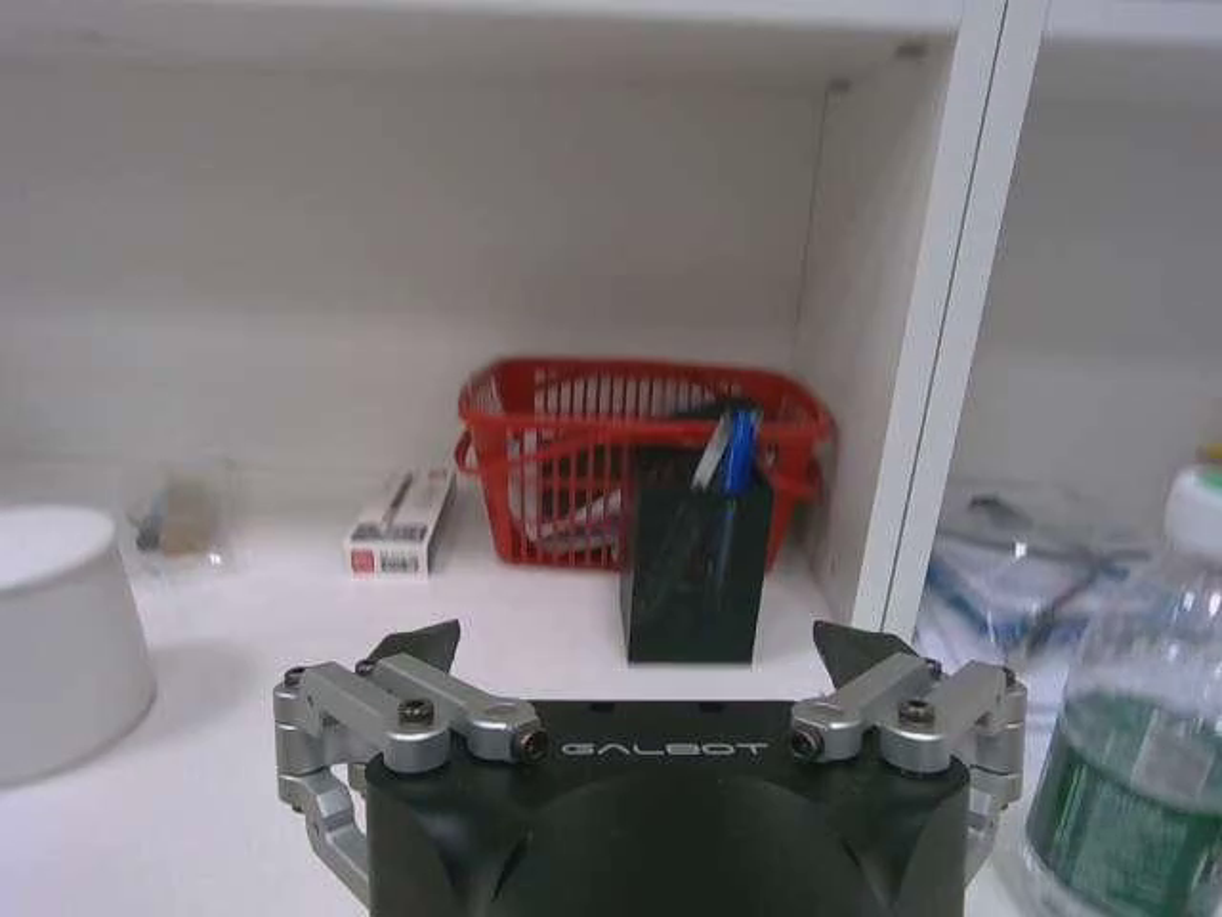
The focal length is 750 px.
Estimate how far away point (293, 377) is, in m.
0.646
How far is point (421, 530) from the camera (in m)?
0.523
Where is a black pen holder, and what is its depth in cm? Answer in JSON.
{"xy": [697, 543], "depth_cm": 40.0}
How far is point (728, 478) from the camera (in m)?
0.424
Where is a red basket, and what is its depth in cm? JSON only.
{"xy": [554, 425], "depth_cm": 46.3}
